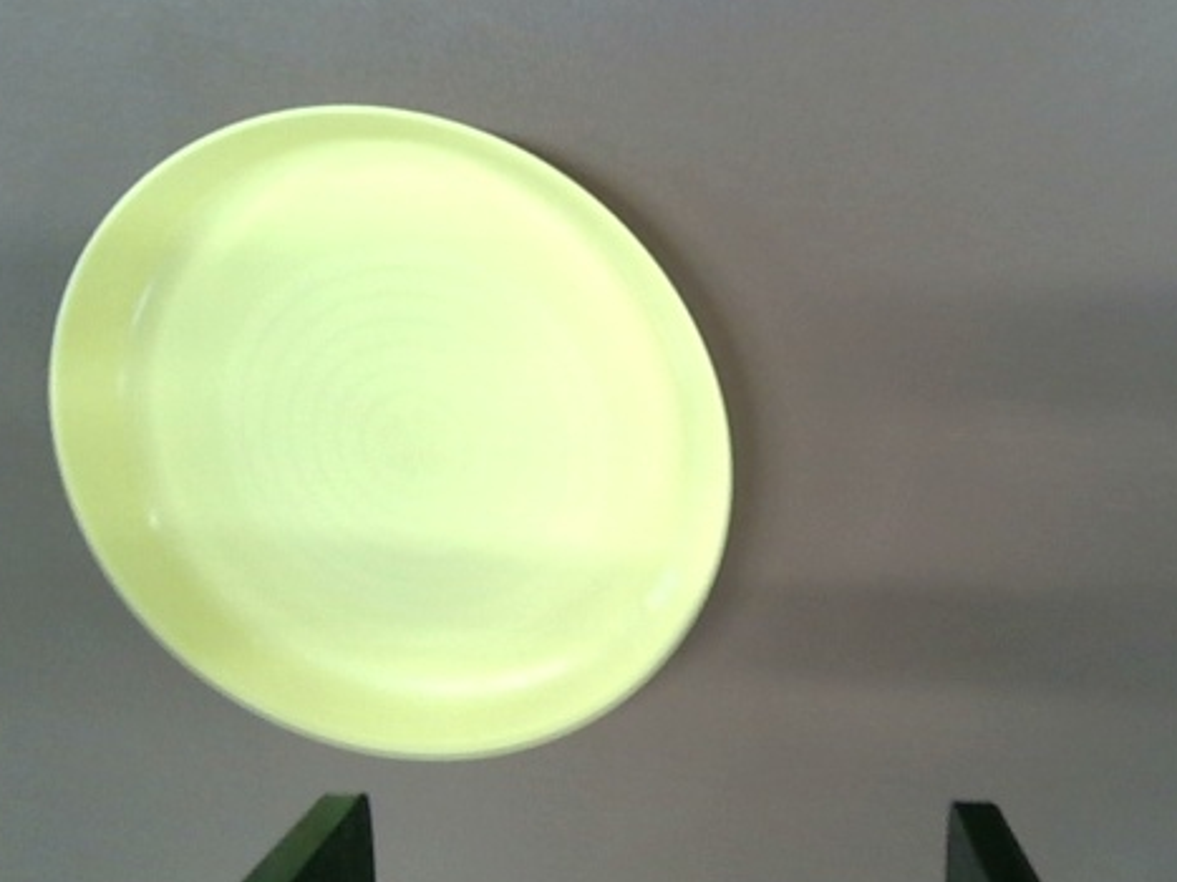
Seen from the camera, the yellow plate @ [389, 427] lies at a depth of 275 millimeters.
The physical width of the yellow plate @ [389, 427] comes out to 187 millimeters.
